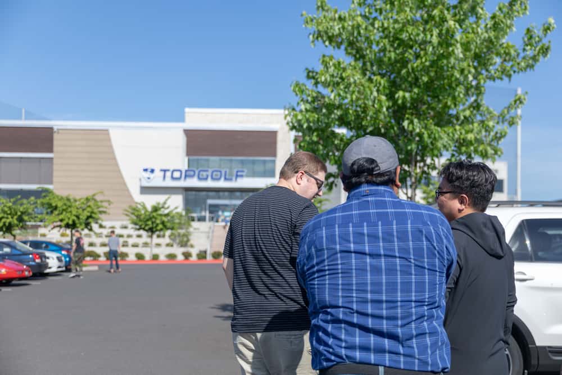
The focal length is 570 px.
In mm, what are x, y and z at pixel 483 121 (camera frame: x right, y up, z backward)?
(4031, 1312, -11328)

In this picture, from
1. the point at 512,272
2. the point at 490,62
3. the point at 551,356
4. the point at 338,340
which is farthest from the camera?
the point at 490,62

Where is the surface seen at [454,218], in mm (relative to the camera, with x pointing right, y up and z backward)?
(901, -164, -2951)

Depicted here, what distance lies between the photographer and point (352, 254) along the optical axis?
2.14 metres

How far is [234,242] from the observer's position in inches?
137

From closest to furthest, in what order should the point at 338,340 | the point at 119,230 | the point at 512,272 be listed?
the point at 338,340
the point at 512,272
the point at 119,230

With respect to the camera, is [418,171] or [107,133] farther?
[107,133]

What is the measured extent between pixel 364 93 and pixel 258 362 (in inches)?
308

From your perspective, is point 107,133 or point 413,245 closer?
point 413,245

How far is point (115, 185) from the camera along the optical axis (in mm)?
59312

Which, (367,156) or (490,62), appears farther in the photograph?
(490,62)

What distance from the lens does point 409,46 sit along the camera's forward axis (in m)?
10.6

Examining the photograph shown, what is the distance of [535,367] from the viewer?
5223 millimetres

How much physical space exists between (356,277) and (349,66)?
952 centimetres

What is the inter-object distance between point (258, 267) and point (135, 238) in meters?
48.2

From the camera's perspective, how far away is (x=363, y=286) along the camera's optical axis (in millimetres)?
2107

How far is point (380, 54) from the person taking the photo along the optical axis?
1140cm

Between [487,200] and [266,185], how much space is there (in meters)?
50.7

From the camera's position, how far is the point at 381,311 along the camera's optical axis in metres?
2.09

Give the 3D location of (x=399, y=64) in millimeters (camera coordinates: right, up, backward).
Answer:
(2244, 2324, -10773)

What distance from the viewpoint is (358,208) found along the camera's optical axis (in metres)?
2.22

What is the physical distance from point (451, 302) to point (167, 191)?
58.9m

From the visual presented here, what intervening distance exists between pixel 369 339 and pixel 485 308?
822mm
